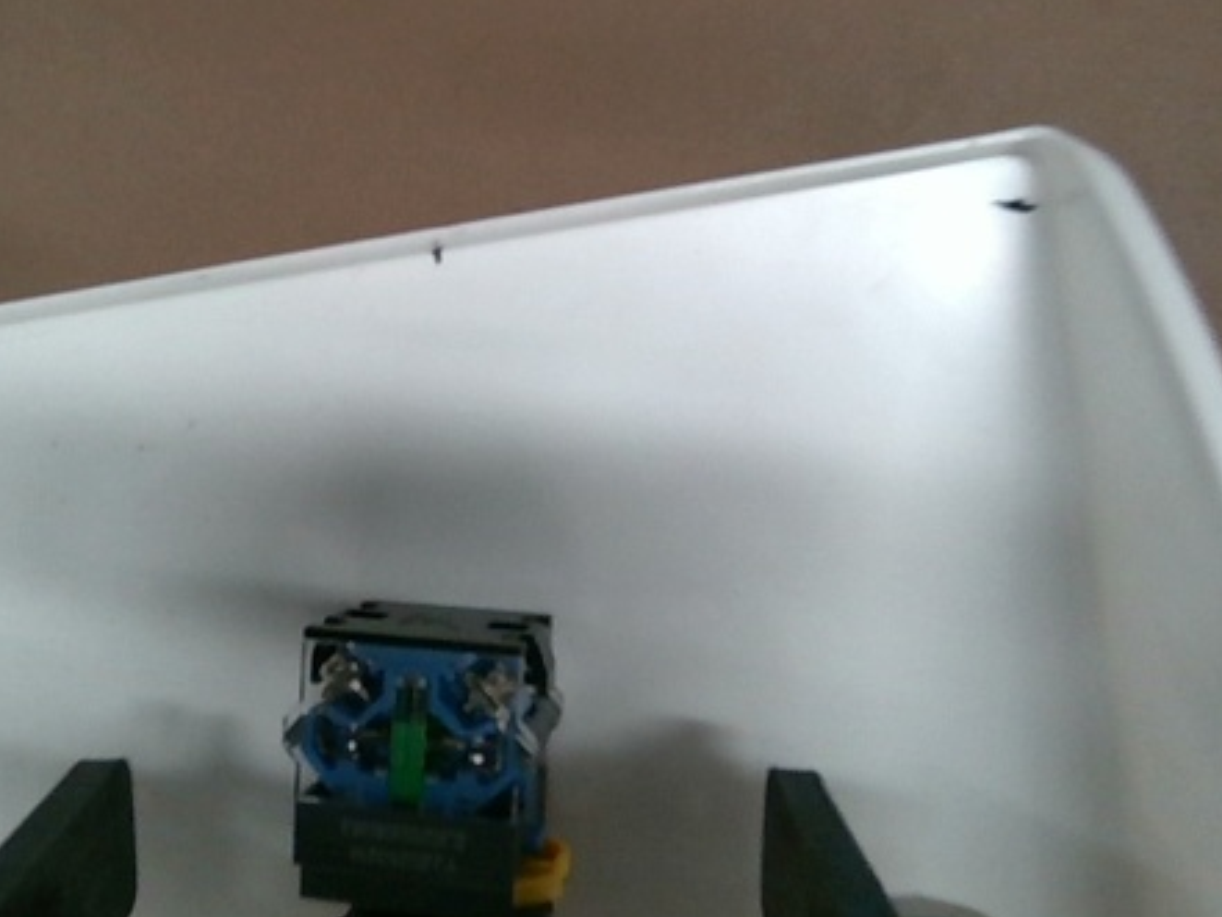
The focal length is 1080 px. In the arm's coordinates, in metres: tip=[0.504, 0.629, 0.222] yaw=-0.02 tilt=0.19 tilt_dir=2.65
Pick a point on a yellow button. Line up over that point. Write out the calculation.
Yellow button: at (419, 760)
Going straight down, the gripper lands at: (457, 787)
Gap right in the picture ≈ -0.001 m
Gap up in the picture ≈ 0.010 m
Picture right, in the arm's axes = (cos(yaw), sin(yaw)) = (cos(-0.02), sin(-0.02)) = (1.000, -0.020)
Picture up, in the arm's axes = (-sin(yaw), cos(yaw)) = (0.020, 1.000)
Move = gap right × picture right + gap up × picture up = -0.001 × (1.000, -0.020) + 0.010 × (0.020, 1.000) = (-0.001, 0.010) m
New position = tip + move = (0.504, 0.629) + (-0.001, 0.010) = (0.503, 0.639) m
Distance to move = √((-0.001)² + 0.010²) = 0.010 m
Lined up before the move (within 0.02 m)? 0.010 < 0.02, so yes
